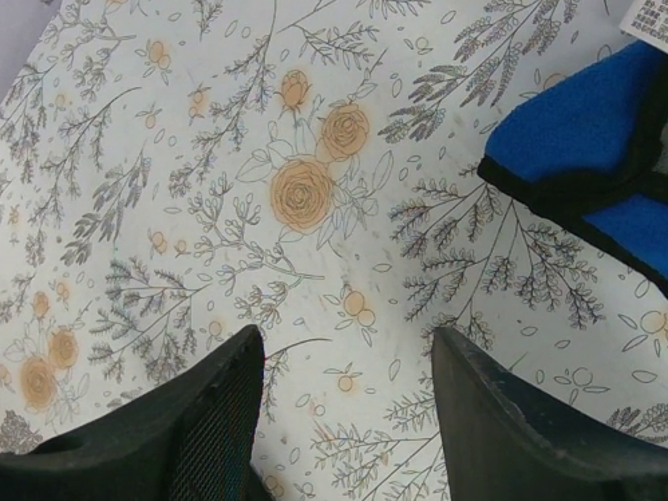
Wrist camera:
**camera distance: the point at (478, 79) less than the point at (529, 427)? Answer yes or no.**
no

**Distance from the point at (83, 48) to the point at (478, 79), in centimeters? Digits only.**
27.2

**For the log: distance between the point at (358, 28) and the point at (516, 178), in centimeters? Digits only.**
12.0

